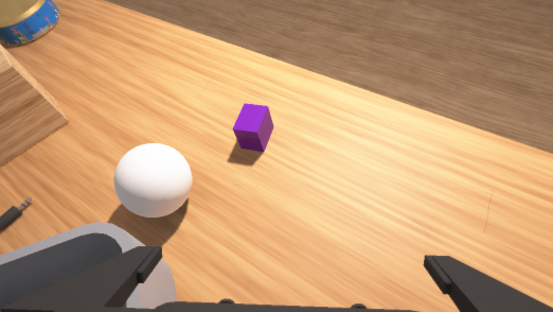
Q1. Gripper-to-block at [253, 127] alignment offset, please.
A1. 3.1 cm left and 3.0 cm up.

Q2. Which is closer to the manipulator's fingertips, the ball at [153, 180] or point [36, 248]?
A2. The ball at [153, 180].

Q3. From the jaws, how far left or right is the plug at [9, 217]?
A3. 24.3 cm left.

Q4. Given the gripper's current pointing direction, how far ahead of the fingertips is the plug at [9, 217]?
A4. About 14.6 cm.

